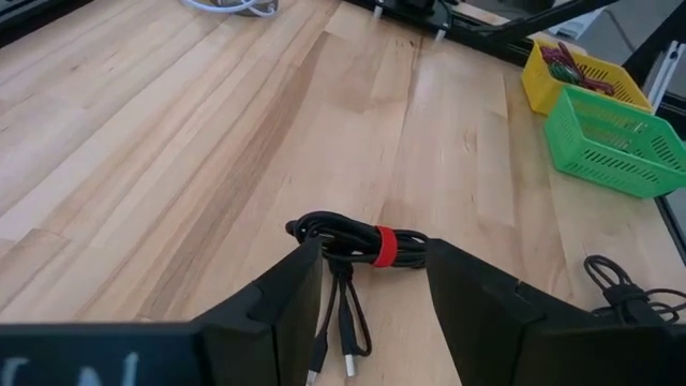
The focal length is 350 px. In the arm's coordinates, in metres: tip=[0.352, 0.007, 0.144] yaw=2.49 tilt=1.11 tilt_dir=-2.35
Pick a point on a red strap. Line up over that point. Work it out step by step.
Red strap: at (384, 261)
Spot straight below the gripper: (303, 382)
Gap right in the image ≈ 0.048 m
Gap up in the image ≈ 0.077 m
Image right, in the arm's axes = (cos(yaw), sin(yaw)) = (cos(2.49), sin(2.49)) = (-0.795, 0.606)
Image up, in the arm's axes = (-sin(yaw), cos(yaw)) = (-0.606, -0.795)
Move = gap right × image right + gap up × image up = 0.048 × (-0.795, 0.606) + 0.077 × (-0.606, -0.795) = (-0.085, -0.032) m
Target = tip + move = (0.352, 0.007) + (-0.085, -0.032) = (0.267, -0.025) m
Distance to move = √((-0.085)² + (-0.032)²) = 0.091 m
Already lined up (within 0.02 m)? 0.091 ≥ 0.02, so no
